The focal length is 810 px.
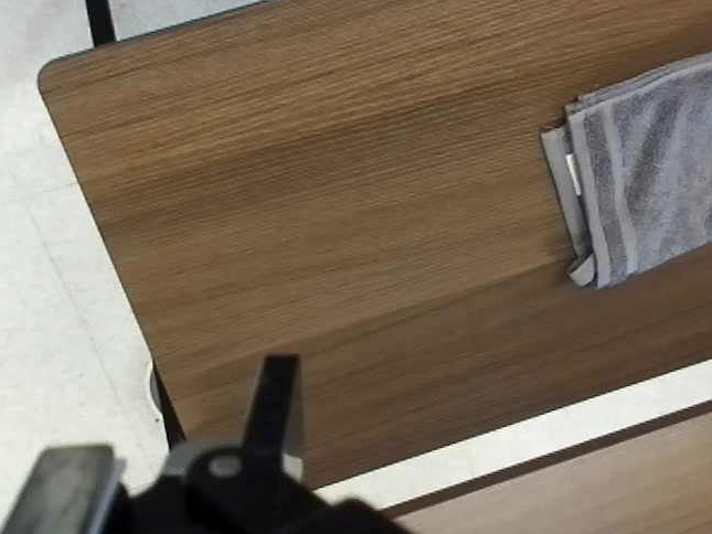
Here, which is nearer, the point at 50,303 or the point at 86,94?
the point at 86,94

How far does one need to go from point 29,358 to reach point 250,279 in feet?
2.883

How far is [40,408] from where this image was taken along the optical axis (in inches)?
58.25

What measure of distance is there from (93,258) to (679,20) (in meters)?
1.013

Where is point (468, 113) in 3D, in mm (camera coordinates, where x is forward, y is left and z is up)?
(696, -97, 132)

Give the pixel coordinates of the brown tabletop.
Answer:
(331, 190)

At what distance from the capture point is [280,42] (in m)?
0.641

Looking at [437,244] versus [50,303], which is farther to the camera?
[50,303]

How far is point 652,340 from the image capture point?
0.834 meters

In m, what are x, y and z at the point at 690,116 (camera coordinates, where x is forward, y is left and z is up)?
(0.735, -0.307, 0.138)

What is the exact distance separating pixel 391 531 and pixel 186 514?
3.4 cm

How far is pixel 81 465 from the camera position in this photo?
0.363 ft

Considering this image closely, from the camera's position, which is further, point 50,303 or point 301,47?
point 50,303

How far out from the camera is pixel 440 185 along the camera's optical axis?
717 millimetres

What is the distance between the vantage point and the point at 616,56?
0.704 metres

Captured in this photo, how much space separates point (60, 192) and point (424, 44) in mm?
852

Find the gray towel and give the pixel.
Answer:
(680, 169)

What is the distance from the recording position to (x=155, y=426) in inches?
60.67

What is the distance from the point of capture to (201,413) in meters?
0.755
